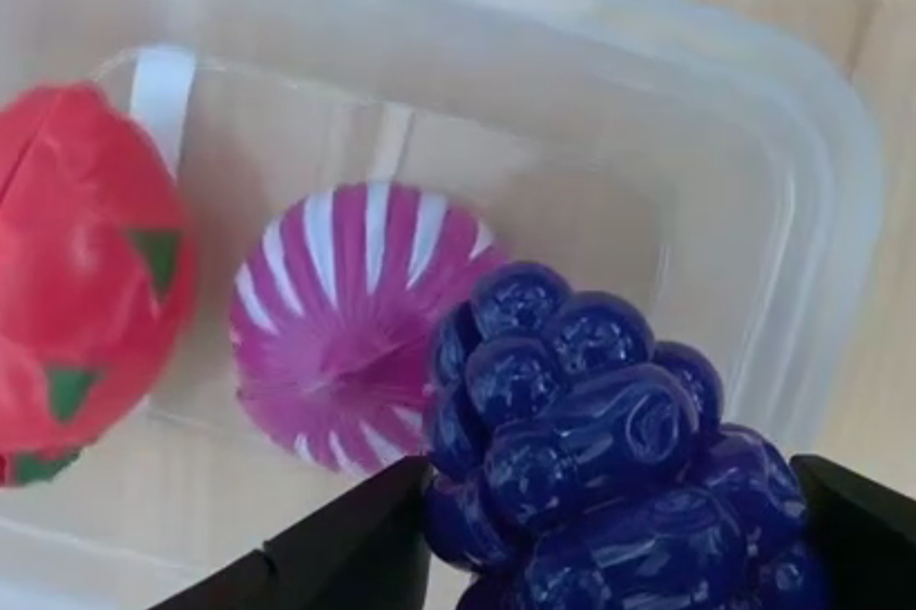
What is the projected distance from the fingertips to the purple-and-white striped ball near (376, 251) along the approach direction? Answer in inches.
~0.9 in

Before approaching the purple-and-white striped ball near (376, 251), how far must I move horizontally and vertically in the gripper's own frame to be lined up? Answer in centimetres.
left 4.0 cm and up 3.3 cm

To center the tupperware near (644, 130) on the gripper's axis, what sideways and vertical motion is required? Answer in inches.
right 0.4 in and up 2.0 in

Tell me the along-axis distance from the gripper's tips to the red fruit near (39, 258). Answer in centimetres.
~2.2 cm

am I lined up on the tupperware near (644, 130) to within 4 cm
nope

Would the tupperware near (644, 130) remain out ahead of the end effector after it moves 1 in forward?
yep

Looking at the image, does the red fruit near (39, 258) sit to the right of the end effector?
nope

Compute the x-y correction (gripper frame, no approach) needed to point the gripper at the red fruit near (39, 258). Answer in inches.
left 3.8 in and up 1.3 in

